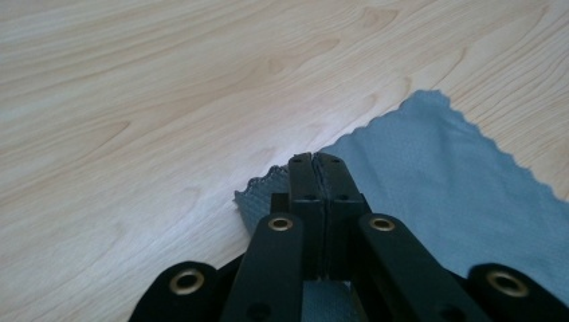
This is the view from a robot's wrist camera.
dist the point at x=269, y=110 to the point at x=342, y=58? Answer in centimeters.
7.5cm.
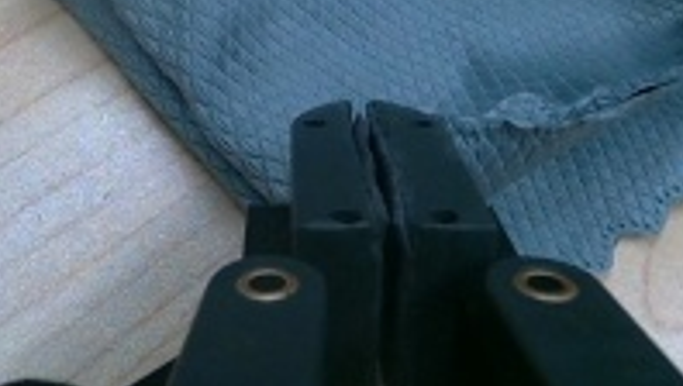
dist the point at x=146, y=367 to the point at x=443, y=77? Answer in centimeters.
6.6cm.
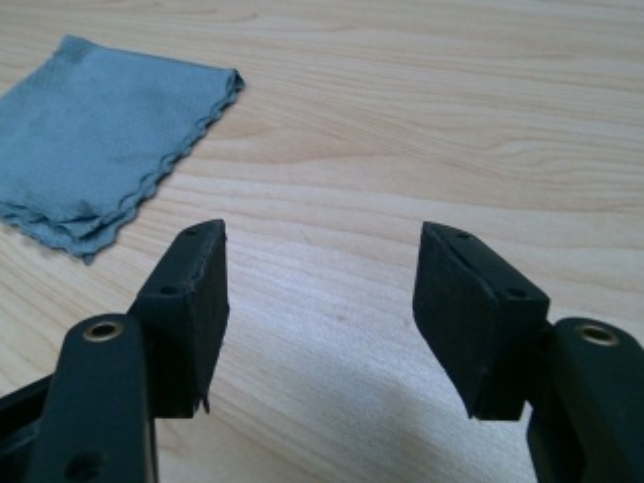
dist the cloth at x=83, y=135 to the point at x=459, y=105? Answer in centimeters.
18.0cm.
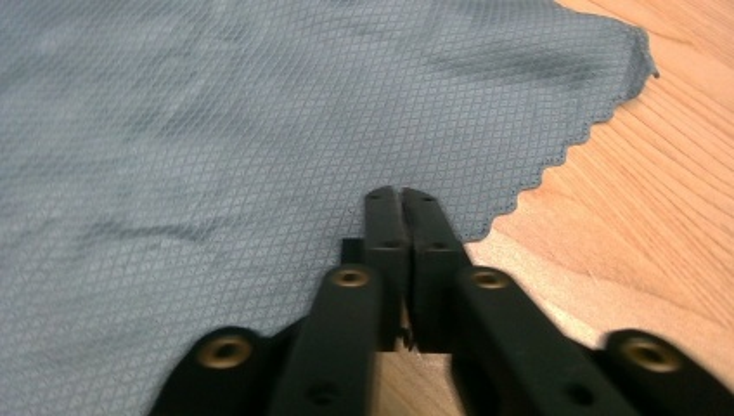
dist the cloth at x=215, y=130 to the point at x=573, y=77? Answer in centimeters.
13.1cm.
